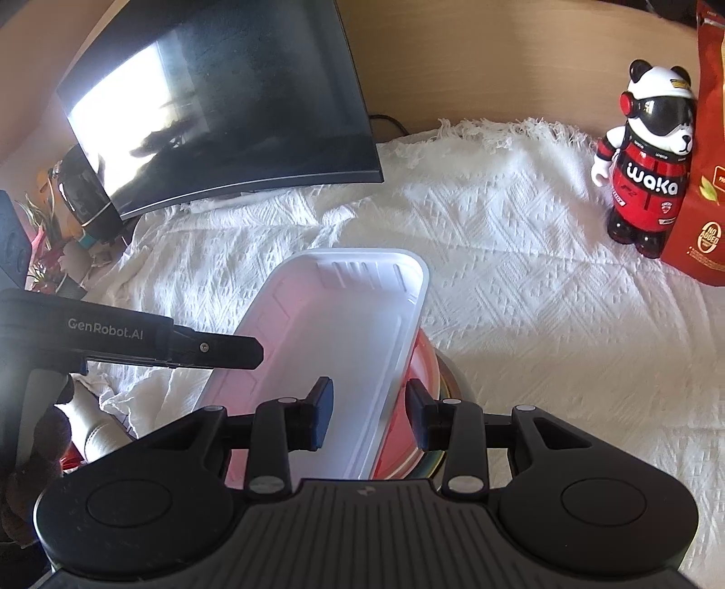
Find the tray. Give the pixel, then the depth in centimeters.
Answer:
(344,326), 19.7 centimeters

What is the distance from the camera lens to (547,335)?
315 millimetres

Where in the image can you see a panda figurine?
(648,154)

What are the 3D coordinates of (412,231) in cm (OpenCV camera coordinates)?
(5.8, -9.4, 42.0)

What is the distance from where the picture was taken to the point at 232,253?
0.47m

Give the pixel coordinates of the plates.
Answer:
(448, 385)

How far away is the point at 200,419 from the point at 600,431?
1.040ft

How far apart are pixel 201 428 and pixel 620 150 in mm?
436

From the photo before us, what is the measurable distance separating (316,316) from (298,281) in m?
0.03

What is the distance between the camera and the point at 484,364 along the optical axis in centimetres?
31.7

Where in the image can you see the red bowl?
[421, 376]

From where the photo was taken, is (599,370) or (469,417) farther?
(599,370)

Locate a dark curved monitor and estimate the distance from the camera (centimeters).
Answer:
(235, 104), 38.3 centimeters

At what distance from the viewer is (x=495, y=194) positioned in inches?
15.82

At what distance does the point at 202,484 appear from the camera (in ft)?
0.17

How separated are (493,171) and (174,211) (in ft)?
2.07

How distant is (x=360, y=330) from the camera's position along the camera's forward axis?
190 millimetres

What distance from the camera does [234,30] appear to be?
0.29 metres

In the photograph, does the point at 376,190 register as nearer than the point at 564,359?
No

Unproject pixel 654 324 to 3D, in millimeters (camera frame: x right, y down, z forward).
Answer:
(319, 20, 276)

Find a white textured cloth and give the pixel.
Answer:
(521,272)

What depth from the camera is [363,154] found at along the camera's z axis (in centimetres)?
38.6

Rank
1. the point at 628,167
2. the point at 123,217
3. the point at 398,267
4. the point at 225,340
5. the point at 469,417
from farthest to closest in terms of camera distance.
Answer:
the point at 123,217, the point at 628,167, the point at 398,267, the point at 225,340, the point at 469,417
